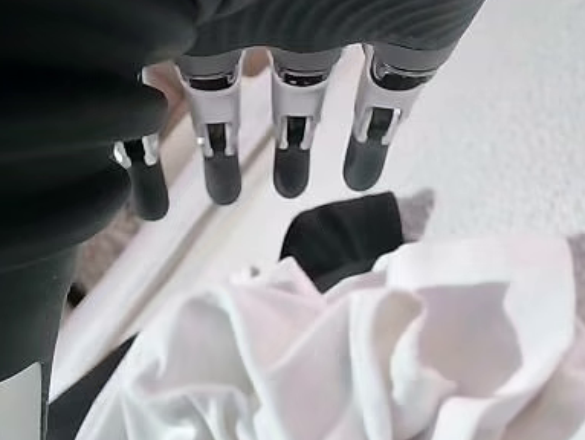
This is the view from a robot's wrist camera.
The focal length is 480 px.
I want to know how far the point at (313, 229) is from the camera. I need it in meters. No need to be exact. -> Somewhere near 0.33 meters.
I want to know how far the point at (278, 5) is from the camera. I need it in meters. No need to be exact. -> Somewhere near 0.08 meters.
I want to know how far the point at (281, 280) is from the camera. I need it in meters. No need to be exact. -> Somewhere near 0.22 meters.
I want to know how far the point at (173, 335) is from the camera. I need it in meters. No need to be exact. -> Somewhere near 0.20 meters.
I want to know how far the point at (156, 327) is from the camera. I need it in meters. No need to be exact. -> Somewhere near 0.21 meters.
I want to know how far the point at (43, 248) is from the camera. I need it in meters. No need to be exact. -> Somewhere near 0.07 meters.
